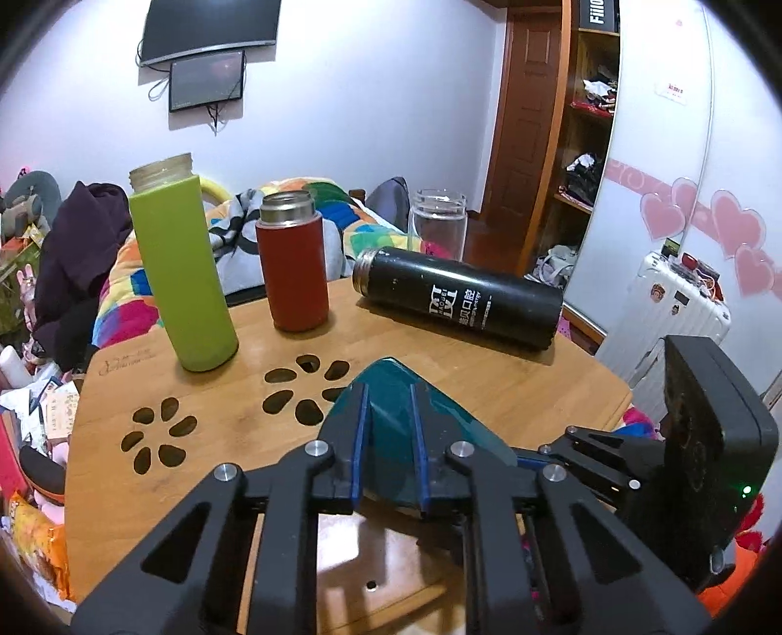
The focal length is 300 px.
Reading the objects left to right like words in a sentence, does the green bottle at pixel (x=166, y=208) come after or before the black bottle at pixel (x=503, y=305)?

Before

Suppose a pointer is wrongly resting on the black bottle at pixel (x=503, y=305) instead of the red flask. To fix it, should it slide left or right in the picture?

Left

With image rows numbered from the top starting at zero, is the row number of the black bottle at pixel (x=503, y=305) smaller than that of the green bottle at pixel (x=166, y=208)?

No

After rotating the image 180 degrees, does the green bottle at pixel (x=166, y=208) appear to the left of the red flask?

No

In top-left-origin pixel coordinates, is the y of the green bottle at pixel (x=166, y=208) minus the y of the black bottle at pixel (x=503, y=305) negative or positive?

Negative

